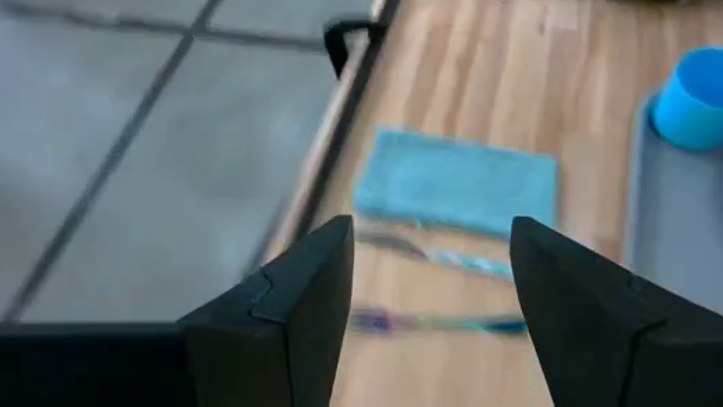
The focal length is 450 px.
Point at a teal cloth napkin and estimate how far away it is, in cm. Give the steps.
Location: (439, 181)
Opposite edges: (365, 170), (556, 199)
Span in the image = sqrt((556 - 365)^2 + (199 - 170)^2) = 193 px
Physical span: about 24.2 cm
Distance from the camera = focal length * physical span / span in the image = 450 * 24.2 / 193 = 56.4 cm
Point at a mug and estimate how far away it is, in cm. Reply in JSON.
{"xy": [700, 117], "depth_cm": 48.1}
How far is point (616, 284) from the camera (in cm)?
7.1
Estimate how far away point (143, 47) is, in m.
2.235
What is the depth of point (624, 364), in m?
0.063
